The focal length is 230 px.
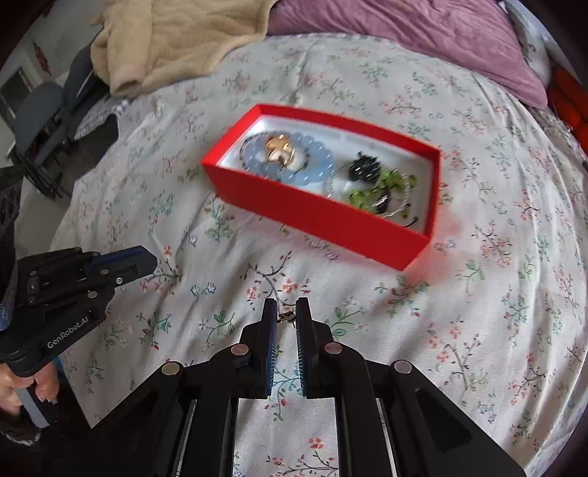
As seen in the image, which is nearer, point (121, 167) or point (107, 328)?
point (107, 328)

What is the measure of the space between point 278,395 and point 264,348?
9.6cm

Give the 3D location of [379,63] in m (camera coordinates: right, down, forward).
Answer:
(0.147, -0.297, 0.250)

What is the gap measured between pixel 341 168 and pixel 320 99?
169mm

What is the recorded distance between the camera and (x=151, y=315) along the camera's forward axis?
174 millimetres

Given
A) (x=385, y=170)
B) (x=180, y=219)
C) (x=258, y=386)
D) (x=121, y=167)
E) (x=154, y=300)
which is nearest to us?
(x=258, y=386)

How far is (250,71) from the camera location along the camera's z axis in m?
0.300

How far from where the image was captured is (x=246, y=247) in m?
0.191

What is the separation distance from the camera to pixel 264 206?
18.4cm

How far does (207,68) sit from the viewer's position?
1.075ft

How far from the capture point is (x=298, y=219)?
176 millimetres

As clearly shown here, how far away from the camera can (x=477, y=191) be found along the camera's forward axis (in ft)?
0.579

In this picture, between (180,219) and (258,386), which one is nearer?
(258,386)

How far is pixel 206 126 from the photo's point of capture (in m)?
0.274

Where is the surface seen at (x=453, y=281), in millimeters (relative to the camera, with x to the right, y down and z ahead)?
(132, 27, 144)

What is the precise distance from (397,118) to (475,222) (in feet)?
0.529

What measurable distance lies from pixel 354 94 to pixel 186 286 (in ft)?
1.036

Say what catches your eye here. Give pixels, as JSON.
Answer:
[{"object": "dark chair", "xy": [41, 122]}, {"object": "white floral sheet", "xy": [495, 330]}, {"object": "purple pillow", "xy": [422, 32]}, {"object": "beige fleece blanket", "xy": [176, 41]}]
